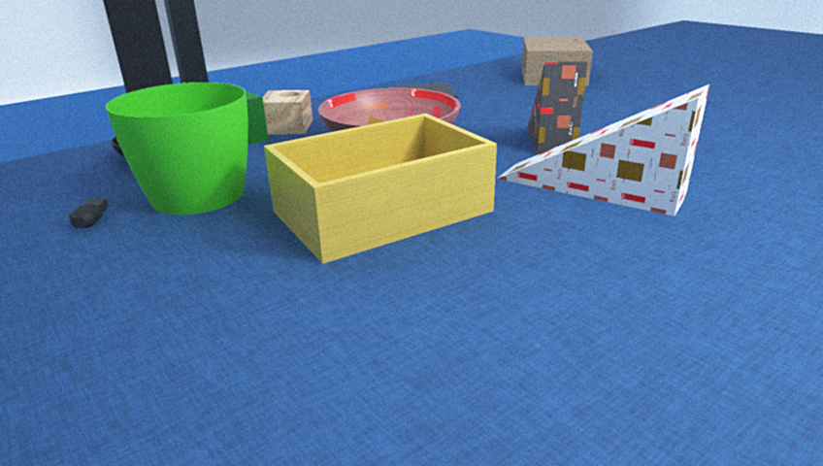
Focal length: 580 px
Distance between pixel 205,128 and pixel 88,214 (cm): 13.9
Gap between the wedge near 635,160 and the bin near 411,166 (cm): 5.4
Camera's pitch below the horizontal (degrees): 28
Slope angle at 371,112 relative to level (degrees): 48
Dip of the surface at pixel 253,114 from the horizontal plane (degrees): 90
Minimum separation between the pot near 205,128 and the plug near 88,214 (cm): 3.4
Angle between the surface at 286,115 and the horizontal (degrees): 90
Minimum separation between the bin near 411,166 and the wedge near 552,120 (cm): 13.8
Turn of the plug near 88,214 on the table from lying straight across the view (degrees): 89
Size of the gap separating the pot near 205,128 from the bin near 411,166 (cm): 3.7
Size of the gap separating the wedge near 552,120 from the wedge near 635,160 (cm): 3.8
